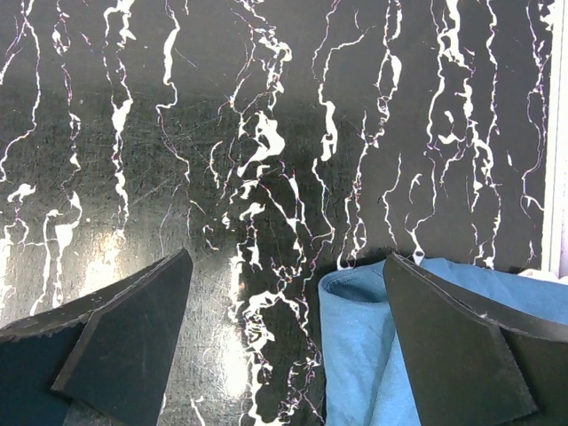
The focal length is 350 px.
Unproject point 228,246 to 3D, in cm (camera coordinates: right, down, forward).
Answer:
(-5.0, 2.5, 29.6)

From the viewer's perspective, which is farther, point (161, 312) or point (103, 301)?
point (161, 312)

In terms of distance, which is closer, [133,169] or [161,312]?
[161,312]

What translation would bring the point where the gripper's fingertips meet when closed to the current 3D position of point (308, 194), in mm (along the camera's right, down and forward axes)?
(20, -38, 153)

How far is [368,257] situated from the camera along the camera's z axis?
30.5cm

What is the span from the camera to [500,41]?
0.318 metres

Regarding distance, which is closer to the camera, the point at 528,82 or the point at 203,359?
the point at 203,359

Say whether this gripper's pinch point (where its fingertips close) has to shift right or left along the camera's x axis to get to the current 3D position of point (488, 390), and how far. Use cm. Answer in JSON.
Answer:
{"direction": "right", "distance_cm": 4.4}

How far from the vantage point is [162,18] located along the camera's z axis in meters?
0.295

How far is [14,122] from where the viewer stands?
0.284 meters

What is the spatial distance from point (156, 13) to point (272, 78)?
113mm

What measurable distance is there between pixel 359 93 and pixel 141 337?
0.895 feet

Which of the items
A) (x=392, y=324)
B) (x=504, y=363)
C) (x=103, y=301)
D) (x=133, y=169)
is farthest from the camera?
(x=133, y=169)

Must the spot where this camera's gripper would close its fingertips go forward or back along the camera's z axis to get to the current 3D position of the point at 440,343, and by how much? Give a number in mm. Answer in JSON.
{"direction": "back", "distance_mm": 55}

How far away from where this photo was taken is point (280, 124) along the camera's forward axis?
11.85 inches

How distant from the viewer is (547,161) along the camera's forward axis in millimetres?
320

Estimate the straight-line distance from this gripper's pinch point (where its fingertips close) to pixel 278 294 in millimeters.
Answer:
157

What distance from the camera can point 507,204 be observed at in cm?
31.6

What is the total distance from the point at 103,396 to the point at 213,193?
0.224 metres

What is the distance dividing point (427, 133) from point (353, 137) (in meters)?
0.068

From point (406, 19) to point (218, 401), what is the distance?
14.75 inches

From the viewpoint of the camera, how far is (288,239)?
0.300 metres

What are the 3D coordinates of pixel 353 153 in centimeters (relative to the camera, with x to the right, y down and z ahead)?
(5.8, -5.5, 30.6)

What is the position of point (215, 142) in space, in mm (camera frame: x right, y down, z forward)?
(-62, -64, 297)

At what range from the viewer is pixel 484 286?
24.6 centimetres

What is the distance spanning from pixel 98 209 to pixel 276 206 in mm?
149

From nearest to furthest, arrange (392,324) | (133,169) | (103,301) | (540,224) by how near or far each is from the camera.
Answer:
(103,301) → (392,324) → (133,169) → (540,224)
